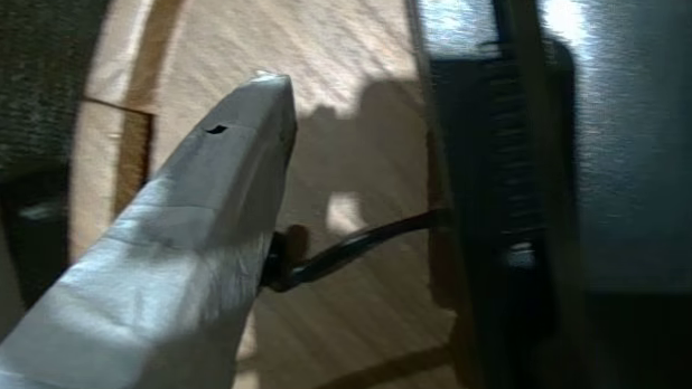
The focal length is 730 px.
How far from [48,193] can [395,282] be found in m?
0.390

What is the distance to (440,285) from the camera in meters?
0.225

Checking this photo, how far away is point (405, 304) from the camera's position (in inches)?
8.94

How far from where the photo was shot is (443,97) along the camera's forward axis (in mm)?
169

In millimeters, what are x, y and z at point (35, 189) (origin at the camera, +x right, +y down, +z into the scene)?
(-206, -5, 530)

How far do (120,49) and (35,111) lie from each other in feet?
0.888

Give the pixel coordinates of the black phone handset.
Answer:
(611, 62)

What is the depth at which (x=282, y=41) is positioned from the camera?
0.735ft

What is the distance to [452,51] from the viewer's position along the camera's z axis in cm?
16.8

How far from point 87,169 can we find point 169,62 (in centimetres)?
3.8

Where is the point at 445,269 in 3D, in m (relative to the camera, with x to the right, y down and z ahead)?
(0.031, 0.023, 0.223)

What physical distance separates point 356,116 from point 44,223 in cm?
38.3

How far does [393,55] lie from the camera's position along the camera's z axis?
21.9cm

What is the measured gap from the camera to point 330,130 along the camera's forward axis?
0.225m

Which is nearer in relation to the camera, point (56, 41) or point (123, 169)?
point (123, 169)

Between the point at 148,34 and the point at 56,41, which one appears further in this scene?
the point at 56,41

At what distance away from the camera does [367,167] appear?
0.224m
